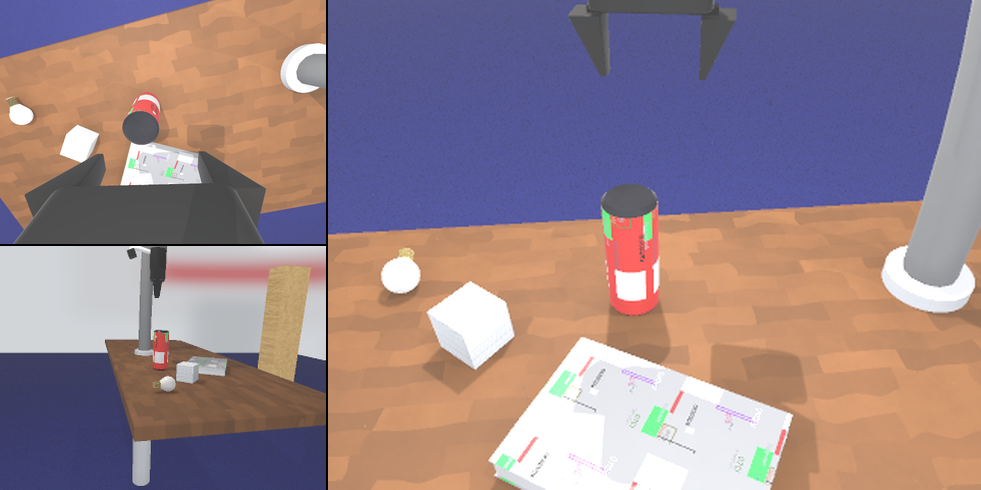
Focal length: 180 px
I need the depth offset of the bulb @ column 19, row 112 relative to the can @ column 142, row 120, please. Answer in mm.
Around 100 mm, I think.
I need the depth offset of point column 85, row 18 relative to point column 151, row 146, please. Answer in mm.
Around 511 mm, I think.
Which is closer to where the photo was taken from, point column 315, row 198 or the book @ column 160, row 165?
Should be the book @ column 160, row 165.
